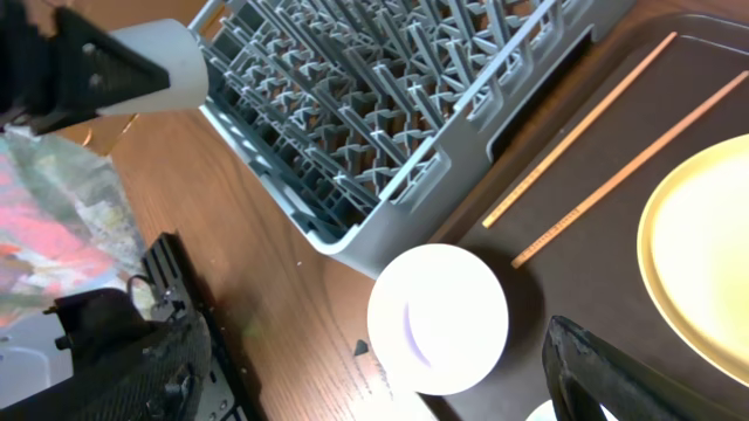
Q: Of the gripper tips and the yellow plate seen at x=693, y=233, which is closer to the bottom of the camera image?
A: The gripper tips are nearer the bottom of the camera image than the yellow plate seen at x=693, y=233.
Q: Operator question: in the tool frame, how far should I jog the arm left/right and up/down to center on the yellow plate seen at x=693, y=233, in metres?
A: The sideways and vertical offset from the gripper's axis to the yellow plate seen at x=693, y=233 is 0.240 m to the right and 0.062 m down.
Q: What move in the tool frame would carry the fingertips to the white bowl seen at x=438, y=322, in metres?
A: Using the gripper's own axes, the move from the fingertips to the white bowl seen at x=438, y=322 is 0.060 m to the right, 0.169 m down and 0.203 m forward.
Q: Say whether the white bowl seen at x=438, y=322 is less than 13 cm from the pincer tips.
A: No
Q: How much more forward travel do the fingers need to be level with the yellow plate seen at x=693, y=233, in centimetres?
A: 17.8 cm or so.
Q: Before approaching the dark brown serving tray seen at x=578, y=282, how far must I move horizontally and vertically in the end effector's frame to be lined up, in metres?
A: You'd move 0.169 m to the right and 0.112 m down.
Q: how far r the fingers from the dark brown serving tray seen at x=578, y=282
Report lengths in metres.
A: I estimate 0.275 m.
